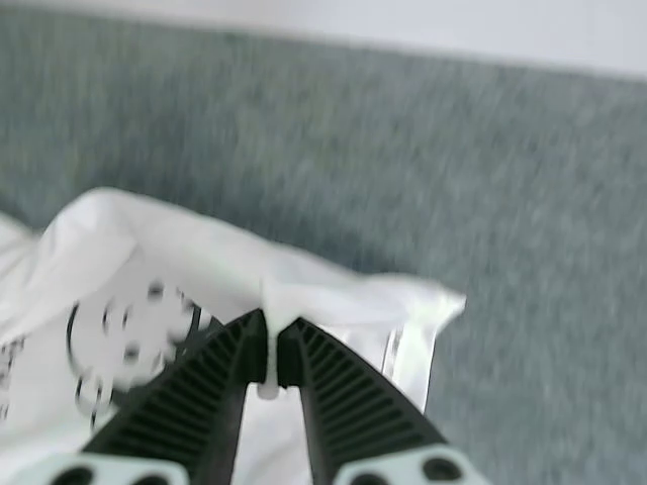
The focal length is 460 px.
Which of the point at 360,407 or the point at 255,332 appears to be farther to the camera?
the point at 255,332

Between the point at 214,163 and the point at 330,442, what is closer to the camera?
the point at 330,442

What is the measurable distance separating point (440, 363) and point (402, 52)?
0.23 metres

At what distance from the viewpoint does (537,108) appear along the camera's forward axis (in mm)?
317

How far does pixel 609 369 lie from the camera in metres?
0.26

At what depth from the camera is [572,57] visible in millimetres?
324

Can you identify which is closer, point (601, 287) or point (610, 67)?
point (601, 287)

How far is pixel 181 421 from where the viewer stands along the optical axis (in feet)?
0.28

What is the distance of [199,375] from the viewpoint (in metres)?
0.10

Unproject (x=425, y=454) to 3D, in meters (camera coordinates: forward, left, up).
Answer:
(0.075, -0.017, -0.035)

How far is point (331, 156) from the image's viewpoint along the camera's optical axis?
0.33m

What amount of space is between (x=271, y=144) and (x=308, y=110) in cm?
3.8

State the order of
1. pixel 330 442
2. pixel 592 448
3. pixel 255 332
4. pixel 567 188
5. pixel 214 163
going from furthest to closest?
pixel 214 163 > pixel 567 188 > pixel 592 448 > pixel 255 332 > pixel 330 442

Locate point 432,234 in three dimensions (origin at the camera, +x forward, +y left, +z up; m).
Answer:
(0.298, -0.074, 0.002)

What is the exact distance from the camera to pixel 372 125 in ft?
1.09

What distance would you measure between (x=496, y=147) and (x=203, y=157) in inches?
8.24

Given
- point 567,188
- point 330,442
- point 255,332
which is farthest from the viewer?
point 567,188

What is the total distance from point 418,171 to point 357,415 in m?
0.25

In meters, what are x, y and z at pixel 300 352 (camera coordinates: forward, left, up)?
(0.110, 0.004, -0.027)

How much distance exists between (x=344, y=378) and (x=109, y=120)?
0.35 metres

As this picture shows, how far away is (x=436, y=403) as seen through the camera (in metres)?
0.27

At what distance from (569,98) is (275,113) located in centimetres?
20.7

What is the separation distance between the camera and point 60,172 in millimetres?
364
